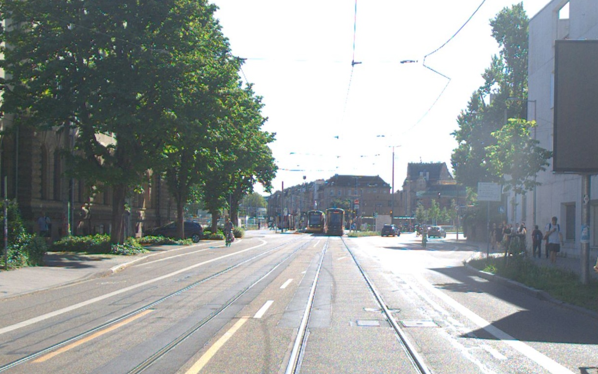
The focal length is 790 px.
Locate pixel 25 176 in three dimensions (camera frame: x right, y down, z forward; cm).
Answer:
(-1434, -49, 4321)

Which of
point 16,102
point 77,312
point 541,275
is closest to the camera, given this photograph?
point 77,312

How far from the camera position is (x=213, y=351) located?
9694 millimetres

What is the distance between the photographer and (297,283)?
2063 centimetres

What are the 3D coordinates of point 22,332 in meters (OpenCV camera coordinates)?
(-4.12, 2.08, 12.17)

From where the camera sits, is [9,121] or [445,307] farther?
[9,121]

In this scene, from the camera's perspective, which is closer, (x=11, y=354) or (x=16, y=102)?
(x=11, y=354)

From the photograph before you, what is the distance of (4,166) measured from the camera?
4274cm

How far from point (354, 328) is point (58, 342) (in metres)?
4.18

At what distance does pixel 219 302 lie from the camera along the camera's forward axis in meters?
16.1

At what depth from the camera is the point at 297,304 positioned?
15523 mm

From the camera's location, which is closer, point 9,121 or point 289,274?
point 289,274

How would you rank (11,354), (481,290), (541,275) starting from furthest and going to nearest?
1. (541,275)
2. (481,290)
3. (11,354)

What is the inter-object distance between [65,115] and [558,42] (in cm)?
2314

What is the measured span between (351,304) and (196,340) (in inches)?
220

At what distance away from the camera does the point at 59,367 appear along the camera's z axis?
858cm

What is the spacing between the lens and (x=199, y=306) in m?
15.3

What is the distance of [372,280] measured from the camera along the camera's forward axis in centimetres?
2259

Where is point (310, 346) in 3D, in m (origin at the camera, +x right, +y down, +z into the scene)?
(0.14, 1.96, 10.16)

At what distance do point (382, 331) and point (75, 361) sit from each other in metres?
4.58

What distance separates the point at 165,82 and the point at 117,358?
27.4 meters

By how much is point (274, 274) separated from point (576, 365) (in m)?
16.4

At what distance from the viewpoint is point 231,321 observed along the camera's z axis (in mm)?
12956
